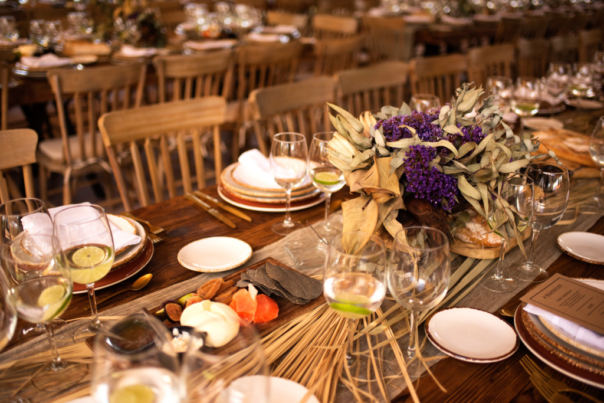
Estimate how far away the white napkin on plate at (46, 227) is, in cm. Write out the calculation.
Opposite edges: (24, 216), (140, 240)
True size ~ 23.1 cm
Size in pixels = sqrt((140 - 24)**2 + (240 - 216)**2) = 118 px
Focal length ~ 490 px
Distance = focal length * true size / size in pixels = 490 * 23.1 / 118 = 95.9 cm
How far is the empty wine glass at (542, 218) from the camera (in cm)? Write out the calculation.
Opposite edges: (551, 162), (530, 281)
True size ~ 26.3 cm
Size in pixels = sqrt((551 - 530)**2 + (281 - 162)**2) = 121 px
Distance = focal length * true size / size in pixels = 490 * 26.3 / 121 = 106.5 cm
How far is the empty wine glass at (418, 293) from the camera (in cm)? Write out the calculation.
Opposite edges: (414, 226), (414, 355)
True size ~ 20.1 cm
Size in pixels = 355 - 226 = 129 px
Distance = focal length * true size / size in pixels = 490 * 20.1 / 129 = 76.3 cm
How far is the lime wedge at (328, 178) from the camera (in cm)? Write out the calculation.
Opposite edges: (313, 178), (339, 180)
True size ~ 6.5 cm
Size in pixels = sqrt((339 - 313)**2 + (180 - 178)**2) = 26 px
Distance = focal length * true size / size in pixels = 490 * 6.5 / 26 = 122.5 cm
